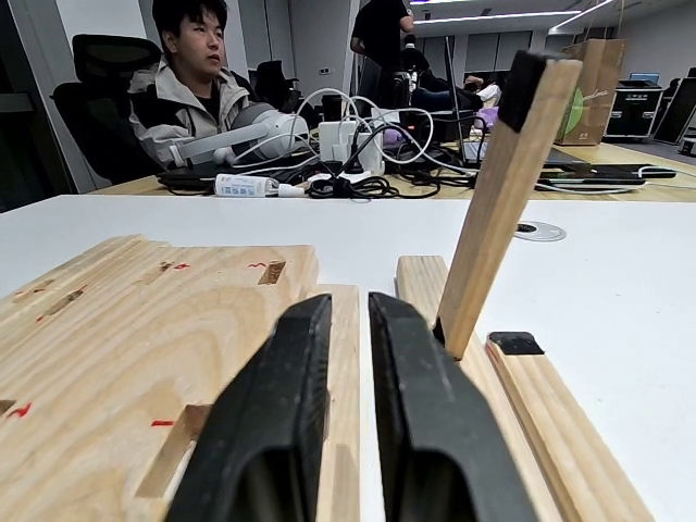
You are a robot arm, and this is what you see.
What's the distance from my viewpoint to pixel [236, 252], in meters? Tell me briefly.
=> Pixel [236, 252] has a depth from the camera of 0.270 meters.
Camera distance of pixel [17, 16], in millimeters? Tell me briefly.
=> Seen from the camera, pixel [17, 16] lies at a depth of 1152 millimeters.
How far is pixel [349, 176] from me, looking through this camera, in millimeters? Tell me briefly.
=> Seen from the camera, pixel [349, 176] lies at a depth of 556 millimeters.
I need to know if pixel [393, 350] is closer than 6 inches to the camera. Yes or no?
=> Yes.
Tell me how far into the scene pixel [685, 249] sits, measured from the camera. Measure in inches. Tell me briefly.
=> Looking through the camera, pixel [685, 249] is about 11.9 inches away.
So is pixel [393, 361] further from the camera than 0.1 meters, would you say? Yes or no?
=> No.
